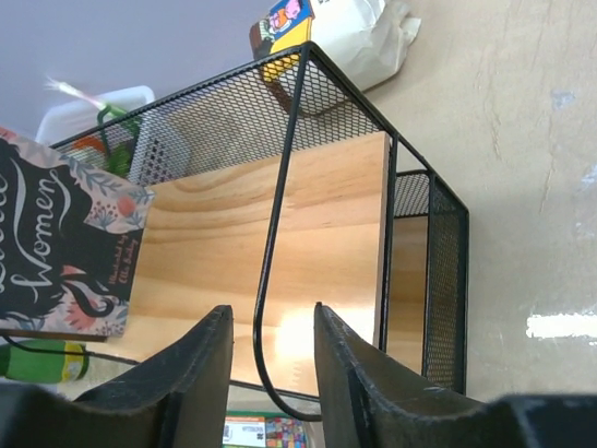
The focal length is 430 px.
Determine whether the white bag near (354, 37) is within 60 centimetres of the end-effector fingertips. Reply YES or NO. YES
